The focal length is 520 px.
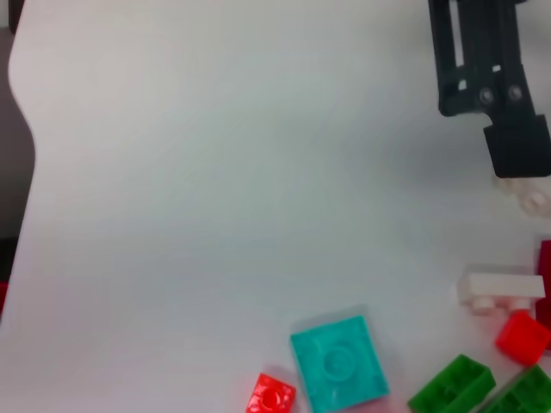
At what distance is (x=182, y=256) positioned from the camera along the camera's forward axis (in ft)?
0.736

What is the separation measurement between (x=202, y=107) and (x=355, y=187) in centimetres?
8.4

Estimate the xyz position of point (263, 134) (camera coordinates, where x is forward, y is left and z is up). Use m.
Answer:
(0.252, 0.008, 0.036)

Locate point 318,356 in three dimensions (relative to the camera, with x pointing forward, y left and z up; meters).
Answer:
(0.205, -0.015, -0.058)

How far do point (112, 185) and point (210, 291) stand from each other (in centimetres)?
6.7

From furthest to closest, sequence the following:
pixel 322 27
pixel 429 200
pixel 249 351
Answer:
1. pixel 322 27
2. pixel 429 200
3. pixel 249 351

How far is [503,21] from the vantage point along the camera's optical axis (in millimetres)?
178

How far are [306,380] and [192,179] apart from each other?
0.102 metres

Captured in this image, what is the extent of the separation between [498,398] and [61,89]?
0.774 ft

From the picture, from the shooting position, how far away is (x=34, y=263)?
219 mm

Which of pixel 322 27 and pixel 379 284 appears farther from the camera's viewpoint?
pixel 322 27

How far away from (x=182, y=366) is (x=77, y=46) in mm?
169

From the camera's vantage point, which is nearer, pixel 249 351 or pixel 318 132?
pixel 249 351

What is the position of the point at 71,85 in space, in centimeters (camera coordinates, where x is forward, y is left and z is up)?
(25.6, 10.2, 6.0)

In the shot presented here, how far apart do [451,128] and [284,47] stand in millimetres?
95

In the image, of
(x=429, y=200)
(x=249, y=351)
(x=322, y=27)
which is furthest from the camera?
(x=322, y=27)

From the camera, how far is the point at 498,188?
0.817ft

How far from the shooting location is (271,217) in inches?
9.24

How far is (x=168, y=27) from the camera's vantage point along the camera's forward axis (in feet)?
0.901

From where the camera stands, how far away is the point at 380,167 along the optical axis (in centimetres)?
24.9

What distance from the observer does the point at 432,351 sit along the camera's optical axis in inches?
8.47

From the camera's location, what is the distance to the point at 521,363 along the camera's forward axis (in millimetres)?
215

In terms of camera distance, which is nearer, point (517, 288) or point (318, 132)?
point (517, 288)
